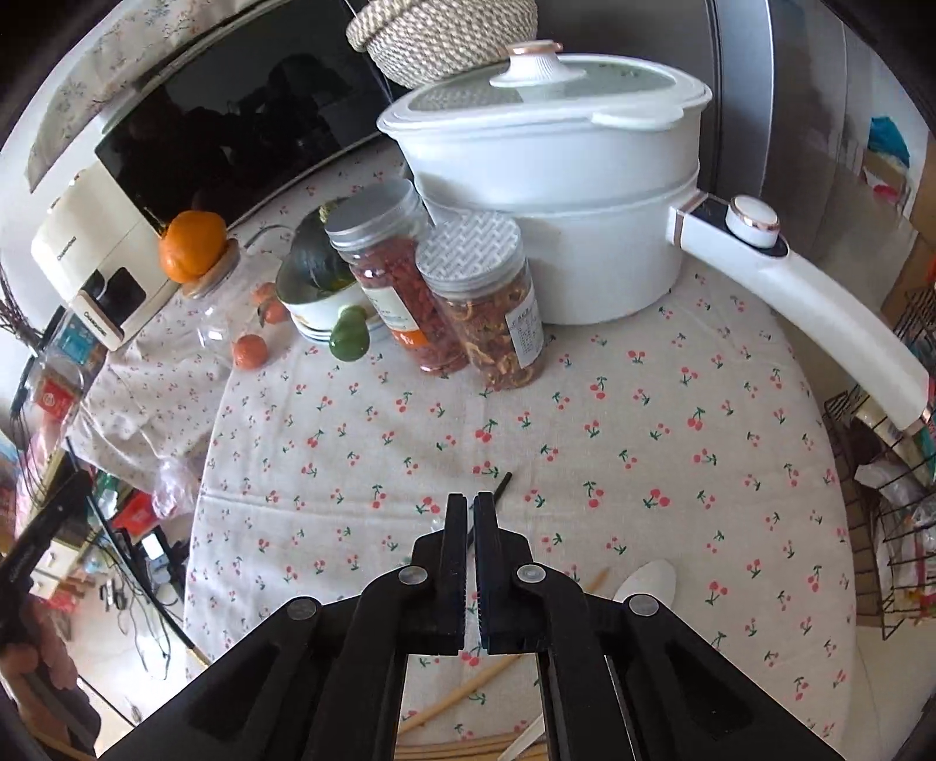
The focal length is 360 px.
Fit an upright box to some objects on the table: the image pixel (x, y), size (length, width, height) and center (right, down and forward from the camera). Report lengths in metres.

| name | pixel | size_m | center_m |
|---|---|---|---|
| jar of dried food | [475, 266] | [0.054, 0.044, 0.117] | [0.015, -0.041, 0.226] |

